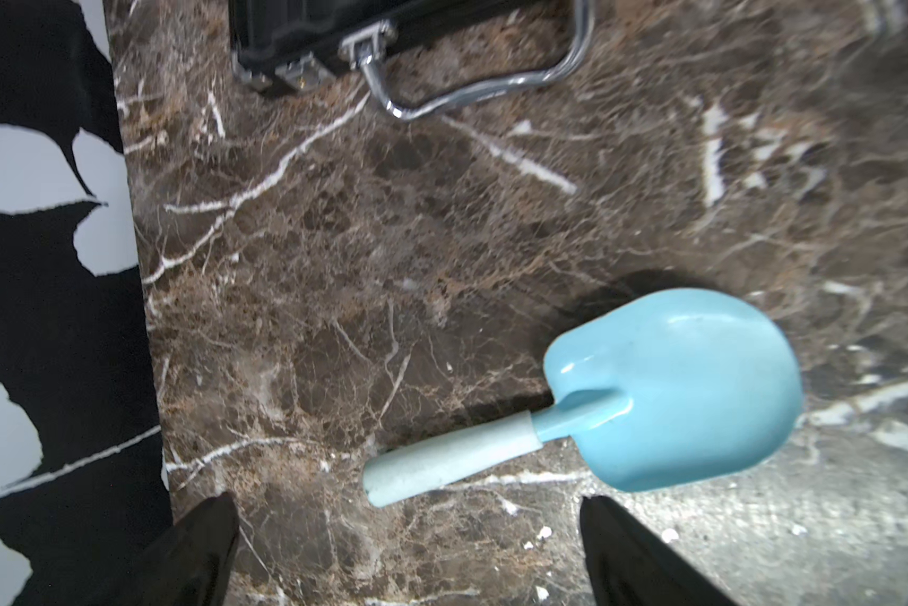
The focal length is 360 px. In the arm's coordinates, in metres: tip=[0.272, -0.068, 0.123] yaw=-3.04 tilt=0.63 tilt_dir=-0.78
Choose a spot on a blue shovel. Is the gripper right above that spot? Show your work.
Blue shovel: pixel (674, 379)
Going straight down, the gripper lands at: (490, 407)
Gap right in the picture: about 0.081 m
Gap up in the picture: about 0.021 m
Picture right, in the arm's axes = (cos(yaw), sin(yaw)) = (cos(-3.04), sin(-3.04)) = (-0.995, -0.101)
Picture up, in the arm's axes = (-sin(yaw), cos(yaw)) = (0.101, -0.995)
Move = gap right * picture right + gap up * picture up = 0.081 * (-0.995, -0.101) + 0.021 * (0.101, -0.995) = (-0.078, -0.029) m
Goal = tip + move = (0.272, -0.068) + (-0.078, -0.029) = (0.194, -0.097) m
Length of the move = sqrt((-0.078)^2 + (-0.029)^2) = 0.083 m
Lined up (within 0.02 m)? 0.083 >= 0.02, so no
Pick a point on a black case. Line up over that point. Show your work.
Black case: pixel (282, 32)
Going straight down, the gripper lands at: (490, 407)
Gap right in the picture: about -0.104 m
Gap up in the picture: about 0.195 m
Picture right, in the arm's axes = (cos(yaw), sin(yaw)) = (cos(-3.04), sin(-3.04)) = (-0.995, -0.101)
Picture up, in the arm's axes = (-sin(yaw), cos(yaw)) = (0.101, -0.995)
Move = gap right * picture right + gap up * picture up = -0.104 * (-0.995, -0.101) + 0.195 * (0.101, -0.995) = (0.123, -0.184) m
Goal = tip + move = (0.272, -0.068) + (0.123, -0.184) = (0.395, -0.252) m
Length of the move = sqrt(0.123^2 + (-0.184)^2) = 0.221 m
Lined up before the move (within 0.02 m)? 0.221 >= 0.02, so no
